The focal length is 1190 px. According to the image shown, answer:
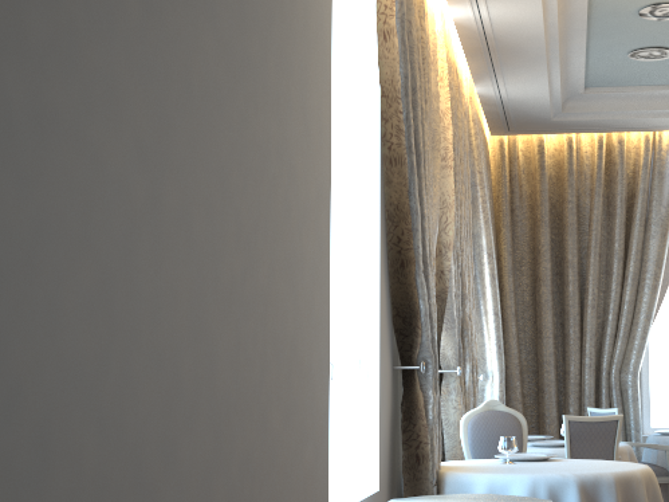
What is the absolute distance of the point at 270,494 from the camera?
13.8 feet

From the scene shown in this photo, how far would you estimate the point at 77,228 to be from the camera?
2639 mm

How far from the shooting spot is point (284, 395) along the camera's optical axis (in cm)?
446

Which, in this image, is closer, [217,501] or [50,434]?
[50,434]

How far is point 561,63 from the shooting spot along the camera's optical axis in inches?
416

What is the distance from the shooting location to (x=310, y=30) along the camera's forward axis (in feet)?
16.3

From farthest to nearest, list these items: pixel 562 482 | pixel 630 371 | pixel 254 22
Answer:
1. pixel 630 371
2. pixel 562 482
3. pixel 254 22

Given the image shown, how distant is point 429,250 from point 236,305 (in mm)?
3530

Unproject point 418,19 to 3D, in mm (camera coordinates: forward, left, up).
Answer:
(7392, -528, 1446)

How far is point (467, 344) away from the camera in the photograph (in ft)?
31.1

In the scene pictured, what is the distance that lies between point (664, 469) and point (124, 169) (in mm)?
9072

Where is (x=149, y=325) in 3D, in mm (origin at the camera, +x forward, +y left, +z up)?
(3066, 464, -188)

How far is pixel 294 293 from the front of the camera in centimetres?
463

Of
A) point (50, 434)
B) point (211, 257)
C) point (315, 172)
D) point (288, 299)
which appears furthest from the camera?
point (315, 172)

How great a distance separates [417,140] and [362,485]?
2012 mm

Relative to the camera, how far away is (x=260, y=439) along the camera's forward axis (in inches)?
162

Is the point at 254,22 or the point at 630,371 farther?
the point at 630,371

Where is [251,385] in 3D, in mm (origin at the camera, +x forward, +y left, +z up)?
(4001, 273, -447)

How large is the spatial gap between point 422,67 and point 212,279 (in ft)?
13.9

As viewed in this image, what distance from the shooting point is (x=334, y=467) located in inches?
260

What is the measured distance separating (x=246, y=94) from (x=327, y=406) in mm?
1733

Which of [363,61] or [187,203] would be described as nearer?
[187,203]

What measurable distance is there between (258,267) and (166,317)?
938 mm
